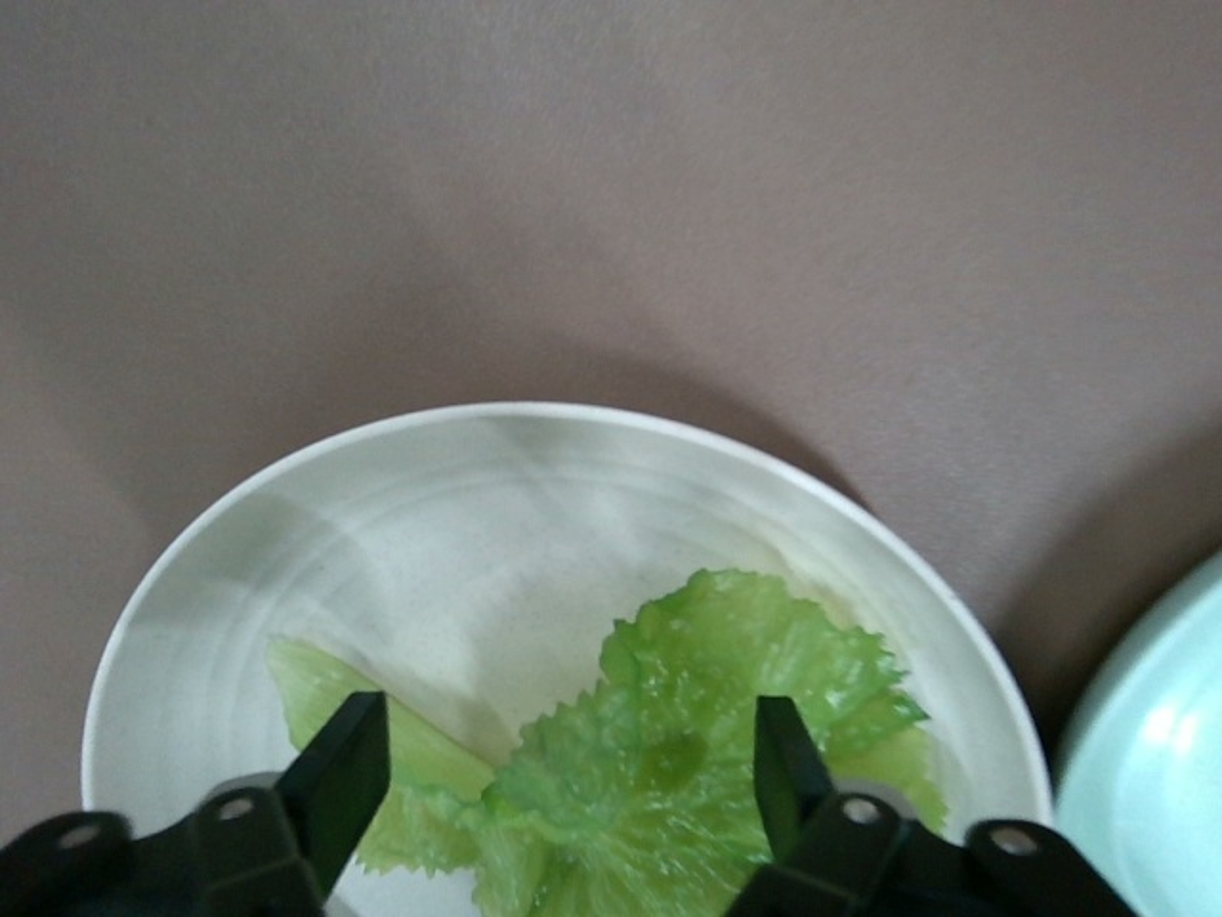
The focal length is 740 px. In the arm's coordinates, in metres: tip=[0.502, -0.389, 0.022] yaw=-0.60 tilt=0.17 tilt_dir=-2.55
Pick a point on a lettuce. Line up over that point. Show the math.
Lettuce: at (669, 784)
Where the gripper would land: (575, 723)
Gap right in the image ≈ 0.022 m
Gap up in the image ≈ -0.011 m
Image right, in the arm's axes = (cos(yaw), sin(yaw)) = (cos(-0.60), sin(-0.60)) = (0.825, -0.565)
Image up, in the arm's axes = (-sin(yaw), cos(yaw)) = (0.565, 0.825)
Move = gap right × image right + gap up × image up = 0.022 × (0.825, -0.565) + (-0.011) × (0.565, 0.825) = (0.012, -0.022) m
New position = tip + move = (0.502, -0.389) + (0.012, -0.022) = (0.514, -0.411) m
Distance to move = √(0.012² + (-0.022)²) = 0.025 m
Lined up before the move (within 0.02 m)? 0.025 ≥ 0.02, so no
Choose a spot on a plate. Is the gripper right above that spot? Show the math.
Plate: at (478, 516)
Where the gripper would land: (575, 723)
Gap right in the image ≈ -0.022 m
Gap up in the image ≈ 0.048 m
Image right, in the arm's axes = (cos(yaw), sin(yaw)) = (cos(-0.60), sin(-0.60)) = (0.825, -0.565)
Image up, in the arm's axes = (-sin(yaw), cos(yaw)) = (0.565, 0.825)
Move = gap right × image right + gap up × image up = -0.022 × (0.825, -0.565) + 0.048 × (0.565, 0.825) = (0.009, 0.052) m
New position = tip + move = (0.502, -0.389) + (0.009, 0.052) = (0.511, -0.337) m
Distance to move = √(0.009² + 0.052²) = 0.053 m
Lined up (within 0.02 m)? 0.053 ≥ 0.02, so no
